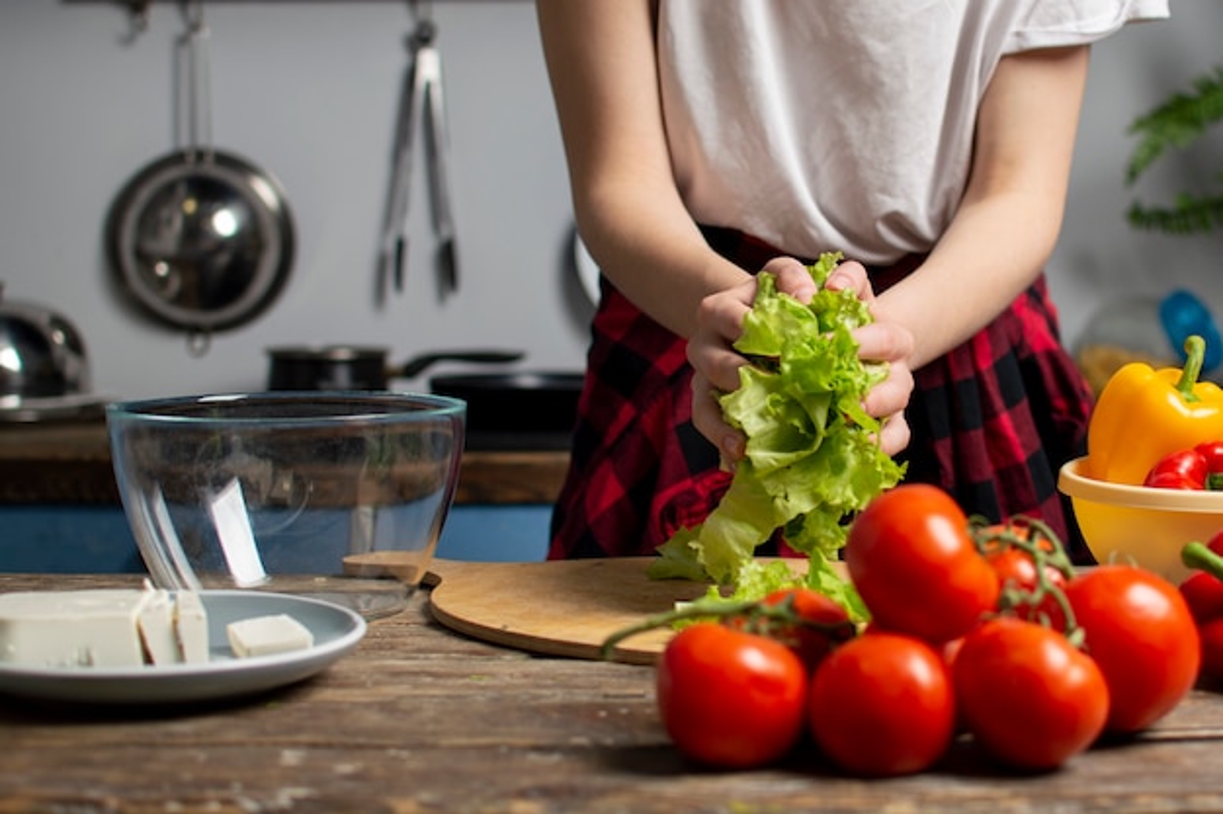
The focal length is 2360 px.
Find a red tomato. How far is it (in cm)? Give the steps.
Pixel: (1136, 641)
Edges: (1110, 565), (1161, 717)
Size in the image = sqrt((1161 - 1110)^2 + (717 - 565)^2) = 160 px
Physical size ≈ 7.5 cm
Distance = focal length * physical size / size in the image = 2360 * 7.5 / 160 = 110.6 cm
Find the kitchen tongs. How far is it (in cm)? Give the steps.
Pixel: (436, 149)
Edges: (401, 289), (424, 16)
Size in the image = sqrt((424 - 401)^2 + (289 - 16)^2) = 274 px
Physical size ≈ 28.7 cm
Distance = focal length * physical size / size in the image = 2360 * 28.7 / 274 = 247.2 cm
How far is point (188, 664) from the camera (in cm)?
111.7
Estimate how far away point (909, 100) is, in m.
1.539
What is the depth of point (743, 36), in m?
1.530
